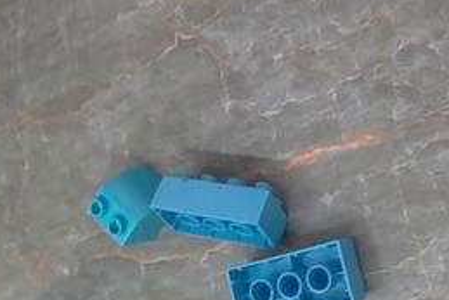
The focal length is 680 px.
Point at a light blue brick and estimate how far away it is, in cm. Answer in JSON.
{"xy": [118, 208], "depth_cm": 36.7}
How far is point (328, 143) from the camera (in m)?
0.35
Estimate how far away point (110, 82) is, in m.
0.41
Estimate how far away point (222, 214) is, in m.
0.34
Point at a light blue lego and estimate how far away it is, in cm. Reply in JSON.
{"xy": [311, 281], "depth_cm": 32.9}
